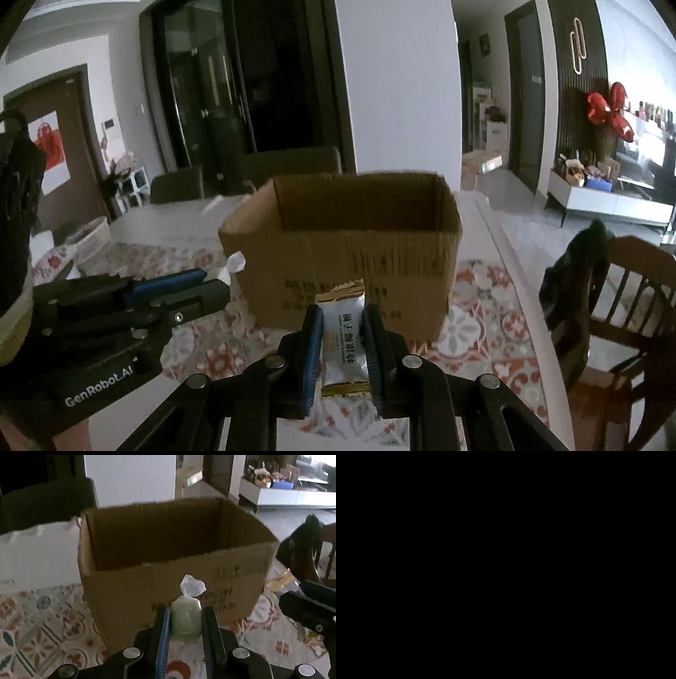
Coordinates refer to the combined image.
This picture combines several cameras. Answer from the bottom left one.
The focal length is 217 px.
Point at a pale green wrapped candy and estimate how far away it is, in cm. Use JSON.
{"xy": [186, 619], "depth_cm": 11.7}
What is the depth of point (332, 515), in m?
2.801
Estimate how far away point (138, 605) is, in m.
0.221
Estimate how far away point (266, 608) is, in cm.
35.5
